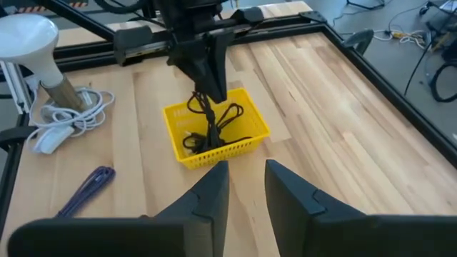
the yellow basket at pixel x=181, y=116 lateral position vs fingertips: left 93 mm
fingertips to the yellow basket at pixel x=181, y=116 along approach axis: 303 mm
